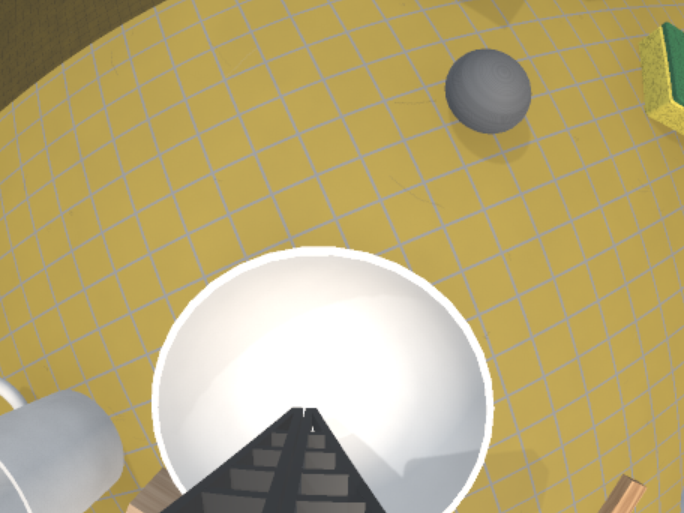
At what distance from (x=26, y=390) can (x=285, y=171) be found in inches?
8.39

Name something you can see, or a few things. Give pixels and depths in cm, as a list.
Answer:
- bowl [338,363]: 18.8 cm
- block [618,504]: 17.7 cm
- mug [36,455]: 12.5 cm
- ball [488,90]: 15.9 cm

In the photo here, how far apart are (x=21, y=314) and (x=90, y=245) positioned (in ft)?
0.234

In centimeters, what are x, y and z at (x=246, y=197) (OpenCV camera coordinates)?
(-4.7, -3.0, 19.5)

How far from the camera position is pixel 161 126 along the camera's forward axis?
0.197 m

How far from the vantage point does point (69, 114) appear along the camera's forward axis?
0.198 meters

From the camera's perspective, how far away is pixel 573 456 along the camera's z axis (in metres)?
0.190

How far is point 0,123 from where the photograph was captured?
0.198 m

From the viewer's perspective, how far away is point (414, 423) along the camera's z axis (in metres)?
0.177

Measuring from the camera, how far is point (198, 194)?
0.641 ft

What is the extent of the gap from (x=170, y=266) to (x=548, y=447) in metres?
0.231

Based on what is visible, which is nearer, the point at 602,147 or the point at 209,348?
the point at 209,348

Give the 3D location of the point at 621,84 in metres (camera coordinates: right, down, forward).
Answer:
(0.180, -0.114, 0.201)

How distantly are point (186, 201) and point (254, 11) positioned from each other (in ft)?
0.389

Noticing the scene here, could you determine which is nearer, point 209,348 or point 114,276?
point 209,348

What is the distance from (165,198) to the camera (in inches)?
7.69

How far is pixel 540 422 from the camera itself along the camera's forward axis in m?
0.191
